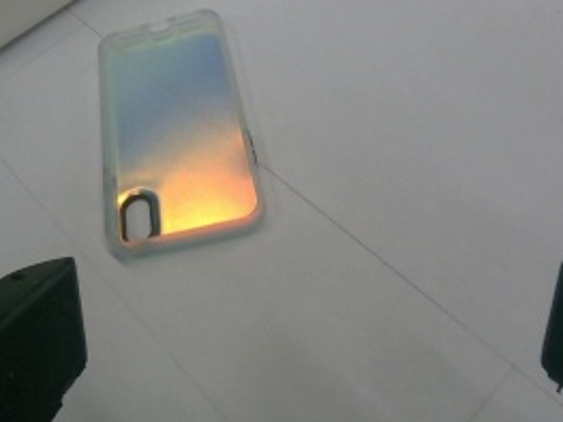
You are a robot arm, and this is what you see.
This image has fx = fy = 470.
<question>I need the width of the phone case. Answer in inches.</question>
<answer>3.0</answer>
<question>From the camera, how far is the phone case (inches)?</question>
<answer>9.1</answer>
